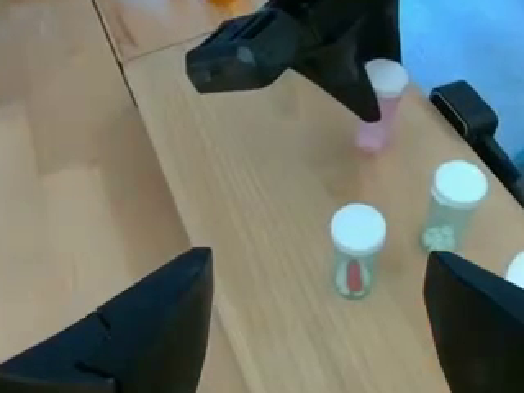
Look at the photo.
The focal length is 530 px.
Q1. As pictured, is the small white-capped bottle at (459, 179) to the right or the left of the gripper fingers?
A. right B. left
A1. A. right

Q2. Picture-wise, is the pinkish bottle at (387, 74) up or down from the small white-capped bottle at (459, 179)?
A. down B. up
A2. B. up

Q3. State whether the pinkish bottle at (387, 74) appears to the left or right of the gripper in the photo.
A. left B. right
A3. B. right

